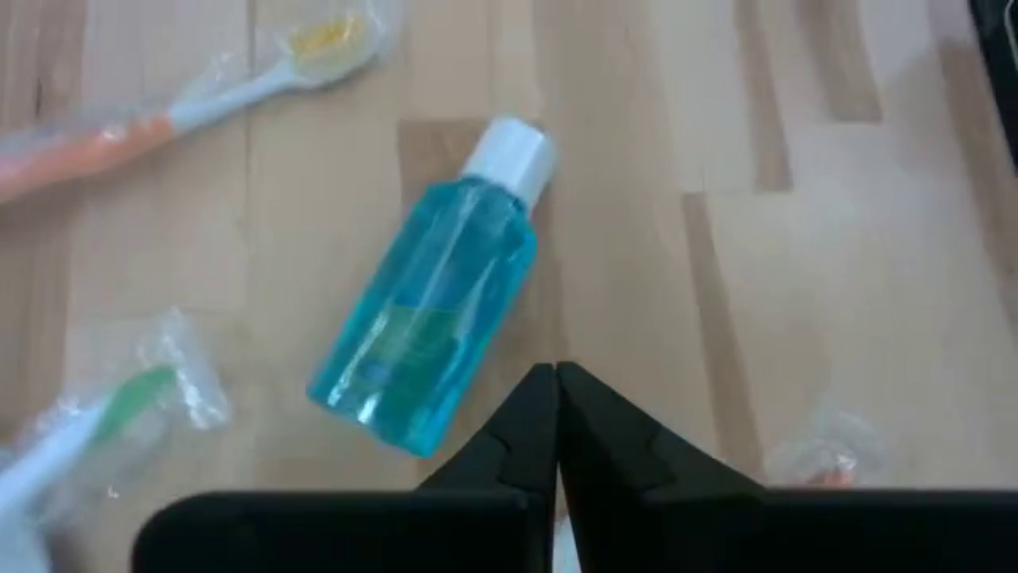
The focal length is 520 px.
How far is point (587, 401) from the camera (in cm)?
8.4
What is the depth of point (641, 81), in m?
0.176
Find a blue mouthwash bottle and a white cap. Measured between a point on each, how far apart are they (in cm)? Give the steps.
Blue mouthwash bottle: pixel (430, 312), depth ≈ 13.0 cm
White cap: pixel (514, 158), depth ≈ 14.3 cm
Offset in the image plane ≈ 4.7 cm
Depth offset = 14.3 - 13.0 = 1.3 cm
Total distance = sqrt(offset in the image plane^2 + depth offset^2) = sqrt(4.7^2 + 1.3^2) = 4.9 cm
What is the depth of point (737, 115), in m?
0.180
